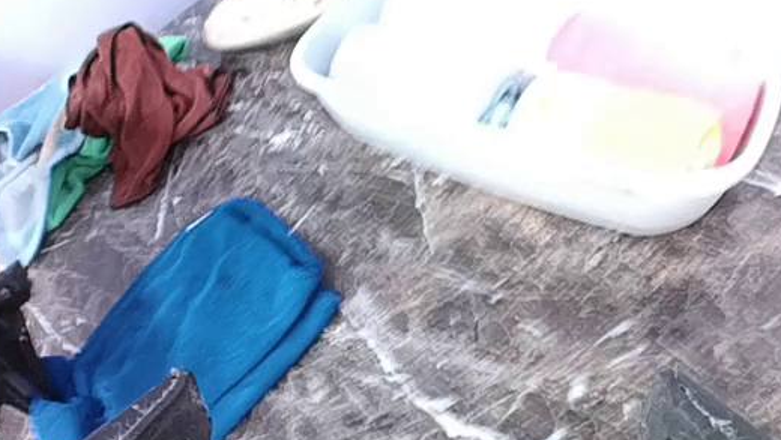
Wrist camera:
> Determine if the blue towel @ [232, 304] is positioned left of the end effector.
Yes.
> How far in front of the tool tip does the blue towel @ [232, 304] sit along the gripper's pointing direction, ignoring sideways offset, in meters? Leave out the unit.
0.186
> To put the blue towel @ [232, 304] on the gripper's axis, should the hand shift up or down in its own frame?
down
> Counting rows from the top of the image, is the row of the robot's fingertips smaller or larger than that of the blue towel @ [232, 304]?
Larger.
